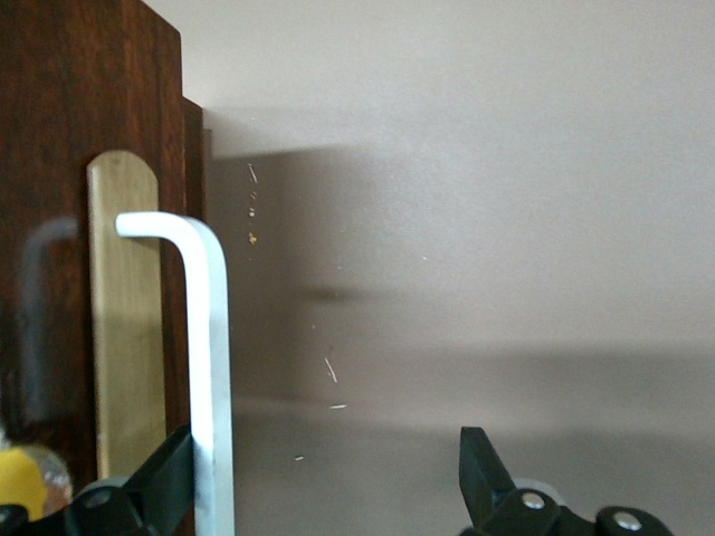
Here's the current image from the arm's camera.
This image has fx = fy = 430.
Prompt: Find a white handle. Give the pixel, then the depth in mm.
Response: (208, 369), 135 millimetres

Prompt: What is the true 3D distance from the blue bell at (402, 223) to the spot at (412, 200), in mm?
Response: not in view

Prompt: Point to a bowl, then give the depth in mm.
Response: bowl not found

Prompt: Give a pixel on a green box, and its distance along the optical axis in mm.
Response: no green box in this image

